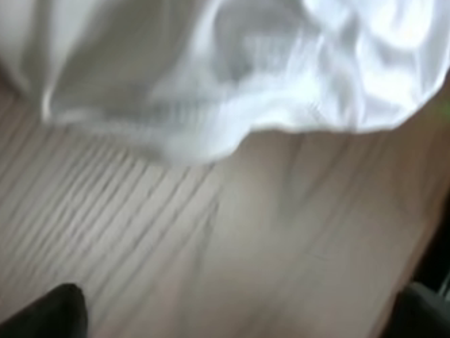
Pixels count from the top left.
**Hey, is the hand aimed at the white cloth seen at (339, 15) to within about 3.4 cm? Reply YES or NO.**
NO

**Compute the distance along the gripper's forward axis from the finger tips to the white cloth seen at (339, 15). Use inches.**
roughly 4.9 in

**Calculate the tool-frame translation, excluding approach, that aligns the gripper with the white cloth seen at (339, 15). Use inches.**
right: 1.7 in, up: 1.6 in

